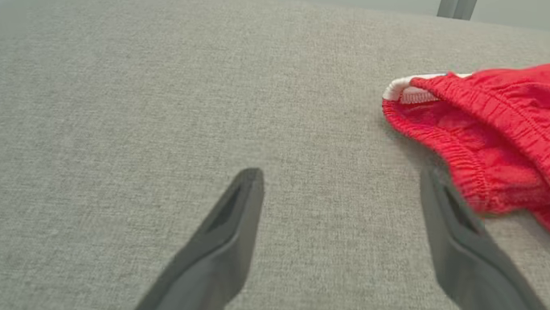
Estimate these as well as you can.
- Which one is deeper in the image, the surface at (495, 201) or the surface at (168, 139)?
a. the surface at (495, 201)
b. the surface at (168, 139)
- b. the surface at (168, 139)
- From the camera, how far is the surface at (423, 57)?
a. 44.6 cm
b. 30.8 cm
c. 21.2 cm
d. 14.7 cm
- b. 30.8 cm
- What's the camera's distance to the surface at (504, 50)?
a. 32.7 cm
b. 15.9 cm
c. 138.3 cm
d. 67.3 cm
- a. 32.7 cm
